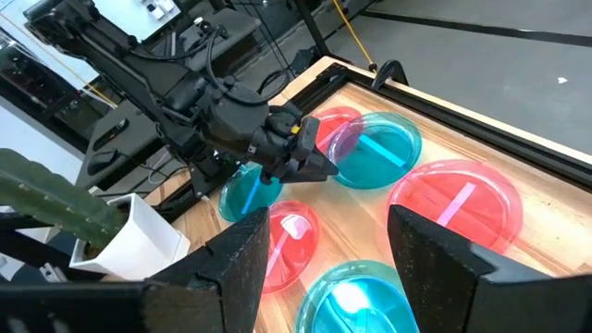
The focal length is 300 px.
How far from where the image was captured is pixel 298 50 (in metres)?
3.29

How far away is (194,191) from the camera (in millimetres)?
665

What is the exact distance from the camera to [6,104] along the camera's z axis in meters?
2.83

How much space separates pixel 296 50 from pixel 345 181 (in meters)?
3.10

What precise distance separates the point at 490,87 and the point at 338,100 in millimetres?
1478

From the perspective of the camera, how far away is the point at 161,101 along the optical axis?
387 mm

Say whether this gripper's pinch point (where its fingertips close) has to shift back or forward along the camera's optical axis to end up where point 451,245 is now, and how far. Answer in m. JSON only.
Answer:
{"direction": "back", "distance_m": 0.036}

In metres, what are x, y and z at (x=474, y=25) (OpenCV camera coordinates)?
(1.257, -1.042, 2.172)

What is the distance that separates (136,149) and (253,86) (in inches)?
95.07

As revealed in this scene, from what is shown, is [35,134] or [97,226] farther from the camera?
[35,134]

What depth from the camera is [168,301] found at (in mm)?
40

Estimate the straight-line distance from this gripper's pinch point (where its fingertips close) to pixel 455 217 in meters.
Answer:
0.32

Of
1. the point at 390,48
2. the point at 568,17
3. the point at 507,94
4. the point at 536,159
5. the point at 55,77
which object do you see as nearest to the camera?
the point at 536,159

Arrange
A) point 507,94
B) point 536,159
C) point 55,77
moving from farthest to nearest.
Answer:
1. point 55,77
2. point 507,94
3. point 536,159

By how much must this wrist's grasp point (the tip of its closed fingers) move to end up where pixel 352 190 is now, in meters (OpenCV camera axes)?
(0.071, 0.016, 0.372)

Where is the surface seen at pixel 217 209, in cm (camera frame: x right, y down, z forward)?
(-17.3, 8.5, 61.9)

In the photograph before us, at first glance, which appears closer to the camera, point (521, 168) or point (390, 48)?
point (521, 168)

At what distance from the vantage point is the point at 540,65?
5.395 feet

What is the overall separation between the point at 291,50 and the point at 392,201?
3238 millimetres

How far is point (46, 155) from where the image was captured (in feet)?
9.80

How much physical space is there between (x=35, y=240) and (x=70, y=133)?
10.929ft

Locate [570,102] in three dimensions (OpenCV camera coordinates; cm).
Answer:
(127.3, -31.3, 141.0)

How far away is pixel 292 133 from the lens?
444 mm

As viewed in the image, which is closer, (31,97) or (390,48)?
(390,48)

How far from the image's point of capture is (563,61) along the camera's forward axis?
5.197ft

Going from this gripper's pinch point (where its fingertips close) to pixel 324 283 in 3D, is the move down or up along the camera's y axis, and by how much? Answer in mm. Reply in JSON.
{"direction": "down", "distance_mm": 131}

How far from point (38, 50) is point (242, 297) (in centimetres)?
339.3
